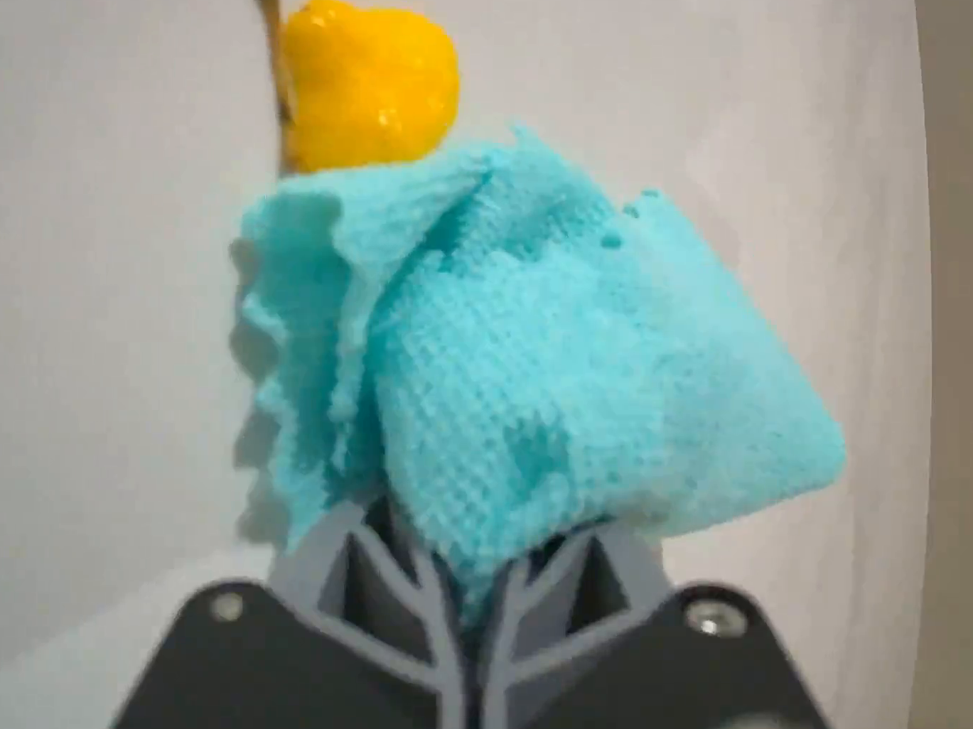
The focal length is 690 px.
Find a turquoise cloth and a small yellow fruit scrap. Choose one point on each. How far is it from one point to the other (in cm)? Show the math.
Turquoise cloth: pixel (527, 355), depth ≈ 9.2 cm
Small yellow fruit scrap: pixel (369, 82), depth ≈ 9.6 cm
Gap across the image ≈ 4.4 cm
Depth gap = 9.6 - 9.2 = 0.4 cm
Total distance = √(gap across the image² + depth gap²) = √(4.4² + 0.4²) = 4.4 cm
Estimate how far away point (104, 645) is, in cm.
7.7
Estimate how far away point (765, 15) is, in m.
0.252
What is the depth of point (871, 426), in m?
0.402
